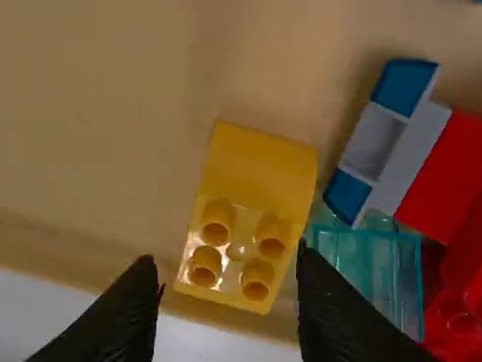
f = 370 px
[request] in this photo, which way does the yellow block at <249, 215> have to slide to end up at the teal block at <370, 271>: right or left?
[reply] right
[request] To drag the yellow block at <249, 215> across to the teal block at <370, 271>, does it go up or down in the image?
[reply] down
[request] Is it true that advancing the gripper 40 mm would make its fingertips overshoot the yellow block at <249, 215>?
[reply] yes
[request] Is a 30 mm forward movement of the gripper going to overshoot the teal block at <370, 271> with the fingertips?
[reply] yes
